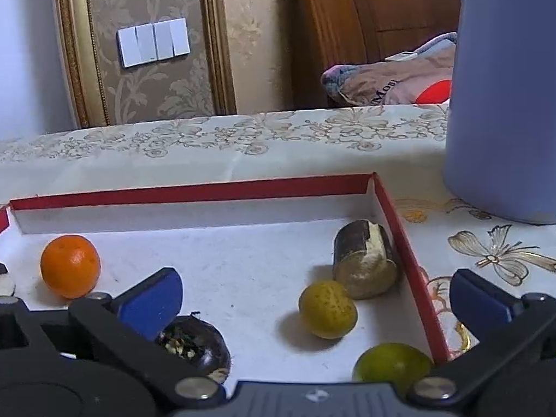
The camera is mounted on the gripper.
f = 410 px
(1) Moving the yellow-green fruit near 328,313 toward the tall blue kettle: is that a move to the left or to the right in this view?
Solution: right
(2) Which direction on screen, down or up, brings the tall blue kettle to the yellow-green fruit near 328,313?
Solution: down
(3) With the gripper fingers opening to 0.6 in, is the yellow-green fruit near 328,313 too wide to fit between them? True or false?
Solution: true
